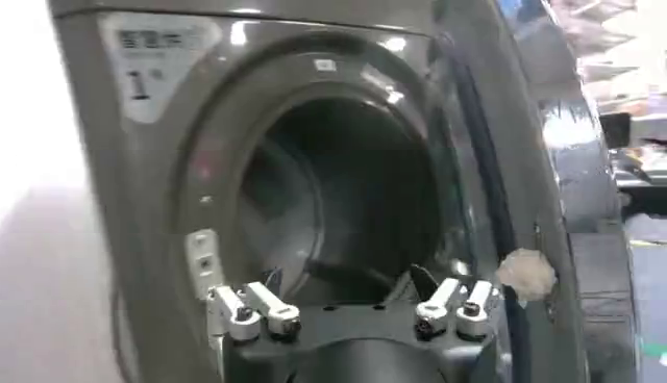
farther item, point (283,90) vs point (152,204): point (283,90)
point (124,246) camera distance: 14.9 inches
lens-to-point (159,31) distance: 15.6 inches
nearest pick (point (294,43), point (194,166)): point (194,166)
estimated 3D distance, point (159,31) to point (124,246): 9.8 inches
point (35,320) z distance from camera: 36.1 inches
